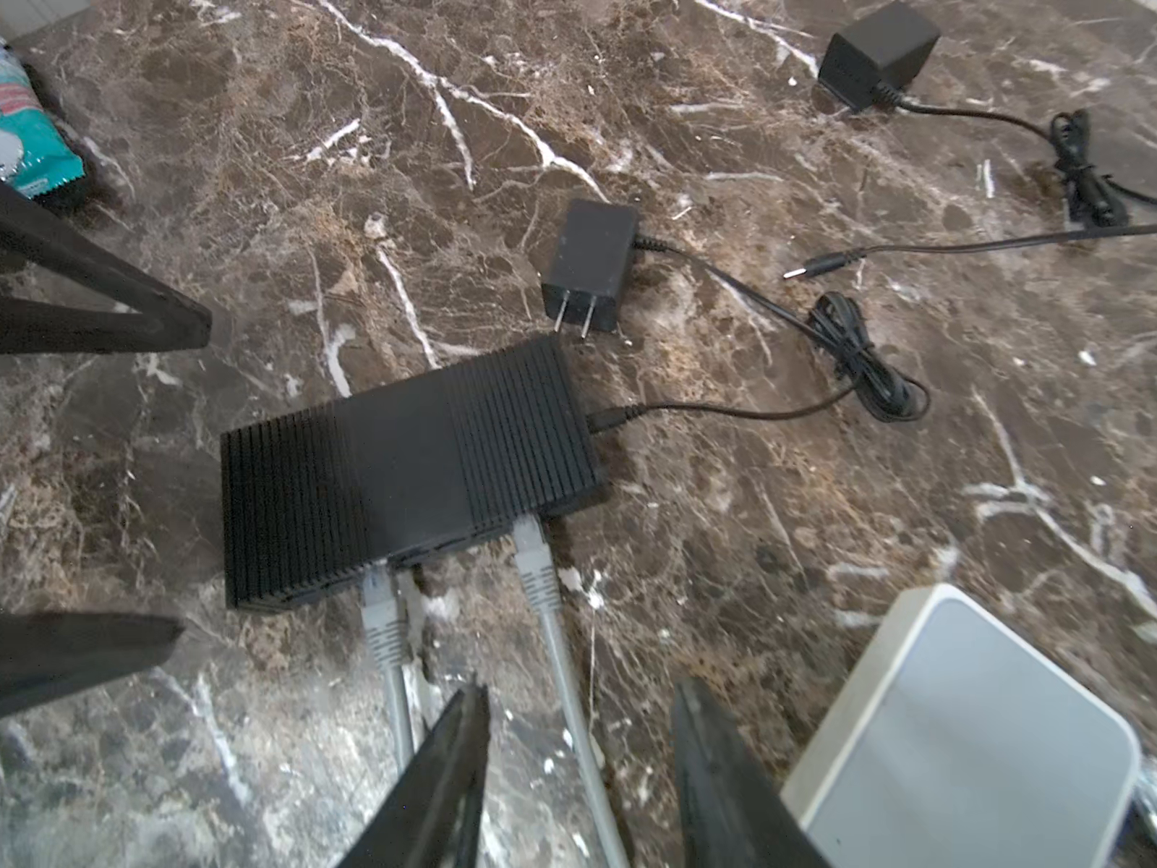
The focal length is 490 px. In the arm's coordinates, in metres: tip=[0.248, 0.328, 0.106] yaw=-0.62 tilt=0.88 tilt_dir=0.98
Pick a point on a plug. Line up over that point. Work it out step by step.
Plug: at (594, 257)
Spot straight below the gripper: (586, 684)
Gap right in the image ~ 0.006 m
Gap up in the image ~ 0.162 m
Image right, in the arm's axes = (cos(yaw), sin(yaw)) = (cos(-0.62), sin(-0.62)) = (0.814, -0.581)
Image up, in the arm's axes = (-sin(yaw), cos(yaw)) = (0.581, 0.814)
Move = gap right * image right + gap up * image up = 0.006 * (0.814, -0.581) + 0.162 * (0.581, 0.814) = (0.099, 0.128) m
New position = tip + move = (0.248, 0.328) + (0.099, 0.128) = (0.347, 0.456) m
Distance to move = sqrt(0.099**2 + 0.128**2) = 0.162 m
Lined up before moving (within 0.02 m)? 0.162 >= 0.02, so no
